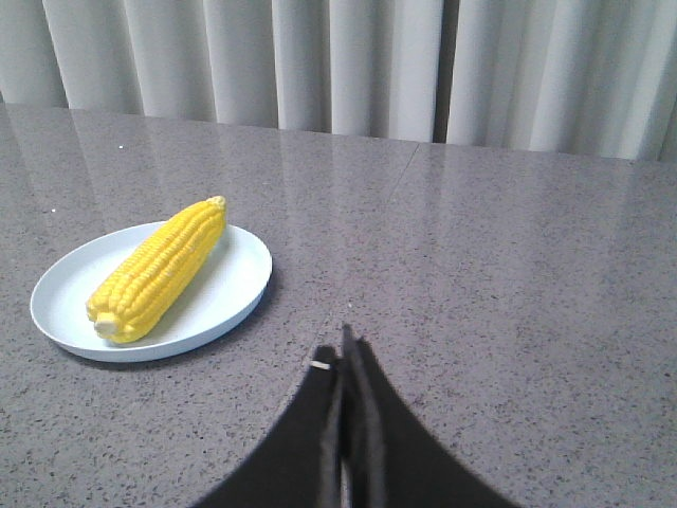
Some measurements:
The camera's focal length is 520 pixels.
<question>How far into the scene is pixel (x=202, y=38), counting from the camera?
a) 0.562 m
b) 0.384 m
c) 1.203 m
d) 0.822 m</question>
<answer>d)</answer>
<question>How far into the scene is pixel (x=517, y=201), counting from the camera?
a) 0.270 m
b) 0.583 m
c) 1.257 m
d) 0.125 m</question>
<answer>b)</answer>
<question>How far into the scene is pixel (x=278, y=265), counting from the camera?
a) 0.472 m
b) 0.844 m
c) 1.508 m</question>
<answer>a)</answer>
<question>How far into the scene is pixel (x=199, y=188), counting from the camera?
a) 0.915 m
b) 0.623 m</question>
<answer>b)</answer>
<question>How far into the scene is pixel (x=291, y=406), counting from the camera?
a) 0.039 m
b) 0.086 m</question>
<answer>b)</answer>
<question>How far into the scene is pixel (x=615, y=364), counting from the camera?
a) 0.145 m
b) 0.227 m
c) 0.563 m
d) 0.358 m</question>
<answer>d)</answer>
